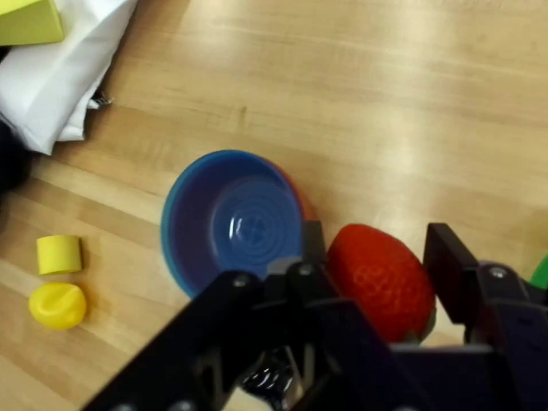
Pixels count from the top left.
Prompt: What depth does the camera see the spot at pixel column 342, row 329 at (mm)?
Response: 90 mm

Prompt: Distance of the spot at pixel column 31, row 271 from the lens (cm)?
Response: 49.4 cm

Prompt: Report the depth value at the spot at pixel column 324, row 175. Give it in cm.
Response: 34.2 cm

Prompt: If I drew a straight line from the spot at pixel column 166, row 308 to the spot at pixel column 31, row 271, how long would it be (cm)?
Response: 19.5 cm

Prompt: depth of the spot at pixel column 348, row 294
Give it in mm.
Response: 142 mm

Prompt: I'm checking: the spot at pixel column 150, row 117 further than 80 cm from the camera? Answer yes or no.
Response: no

